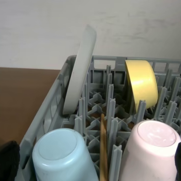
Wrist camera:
the upturned cups @ 63,154 distance from viewpoint: 17.1 cm
the upturned cups @ 63,154 distance from the surface at 29,158: 5.8 cm
closer: the surface at 93,106 or the surface at 124,51: The surface at 93,106
greater camera distance (the surface at 110,92, the surface at 29,158): The surface at 110,92
the surface at 139,86 z-depth: 30.4 cm
